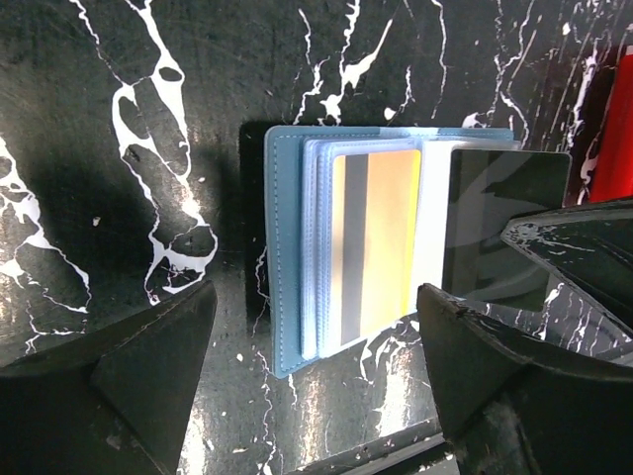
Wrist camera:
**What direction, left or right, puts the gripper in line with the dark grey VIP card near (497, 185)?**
right

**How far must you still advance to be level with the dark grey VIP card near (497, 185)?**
7.0 cm

